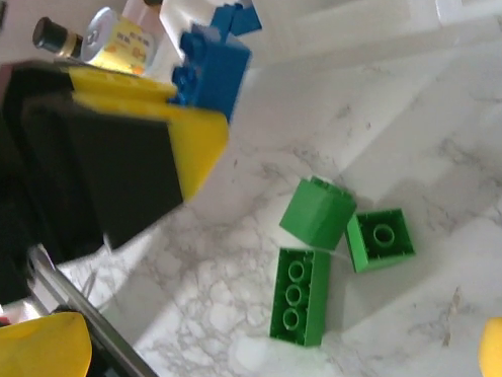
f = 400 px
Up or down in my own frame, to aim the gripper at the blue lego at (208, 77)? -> For pointing at the blue lego at (208, 77), the required vertical shift in gripper coordinates is up.
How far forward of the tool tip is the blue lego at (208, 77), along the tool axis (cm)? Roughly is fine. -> Around 10 cm forward.
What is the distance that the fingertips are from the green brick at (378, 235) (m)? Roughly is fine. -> 0.17 m away.
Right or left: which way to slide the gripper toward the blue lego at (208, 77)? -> That's left.
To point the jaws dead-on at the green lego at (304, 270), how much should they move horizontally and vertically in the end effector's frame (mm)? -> The gripper should go 13 mm right and 95 mm down.
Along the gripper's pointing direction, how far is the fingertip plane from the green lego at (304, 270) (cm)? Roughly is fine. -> 15 cm or so.
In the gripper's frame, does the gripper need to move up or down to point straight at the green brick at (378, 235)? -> Move the gripper down.
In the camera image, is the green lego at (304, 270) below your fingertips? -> No.
